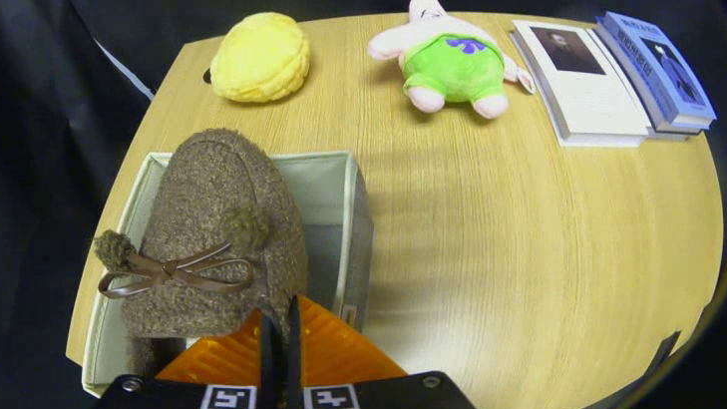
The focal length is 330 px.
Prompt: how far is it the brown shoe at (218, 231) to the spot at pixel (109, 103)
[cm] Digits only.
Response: 92.0

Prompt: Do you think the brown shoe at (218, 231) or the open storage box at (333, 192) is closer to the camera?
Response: brown shoe

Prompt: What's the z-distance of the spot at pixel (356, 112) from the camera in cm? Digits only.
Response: 45.5

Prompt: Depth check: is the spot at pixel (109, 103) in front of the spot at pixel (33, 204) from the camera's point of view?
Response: no

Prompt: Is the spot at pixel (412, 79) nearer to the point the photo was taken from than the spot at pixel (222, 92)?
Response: yes

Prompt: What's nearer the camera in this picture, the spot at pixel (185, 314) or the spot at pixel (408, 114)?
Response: spot at pixel (185, 314)

